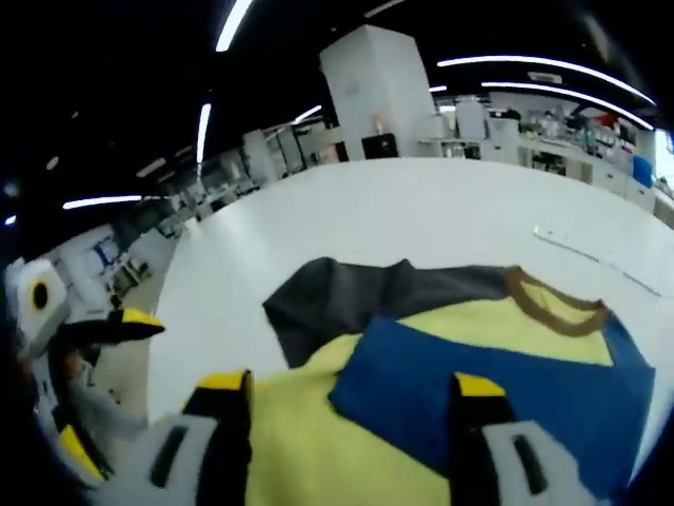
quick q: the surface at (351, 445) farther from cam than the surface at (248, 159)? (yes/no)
No.

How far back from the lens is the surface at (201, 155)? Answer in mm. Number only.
4015

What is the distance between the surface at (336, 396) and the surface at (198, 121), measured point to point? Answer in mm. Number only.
5424

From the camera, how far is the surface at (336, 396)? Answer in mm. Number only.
148

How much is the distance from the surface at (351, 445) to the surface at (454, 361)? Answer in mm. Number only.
96

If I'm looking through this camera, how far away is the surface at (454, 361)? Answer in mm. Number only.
140

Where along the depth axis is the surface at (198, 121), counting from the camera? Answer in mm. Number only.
3104

